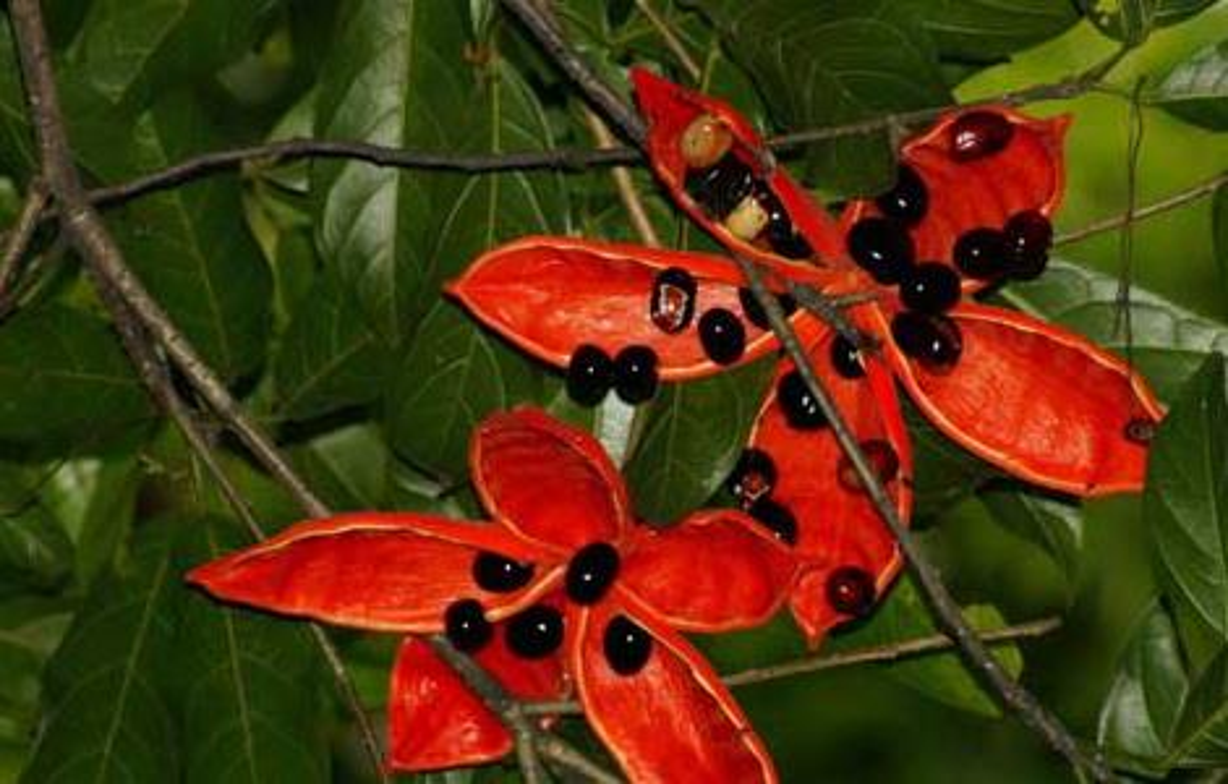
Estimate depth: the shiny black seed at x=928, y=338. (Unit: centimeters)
about 65.2 cm

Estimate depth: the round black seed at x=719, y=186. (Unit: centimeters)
about 64.3 cm

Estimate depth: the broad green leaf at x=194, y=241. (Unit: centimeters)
about 72.2 cm

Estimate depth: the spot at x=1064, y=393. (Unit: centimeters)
about 66.3 cm

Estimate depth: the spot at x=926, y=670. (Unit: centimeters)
about 72.1 cm

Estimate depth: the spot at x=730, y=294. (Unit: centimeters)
about 65.9 cm

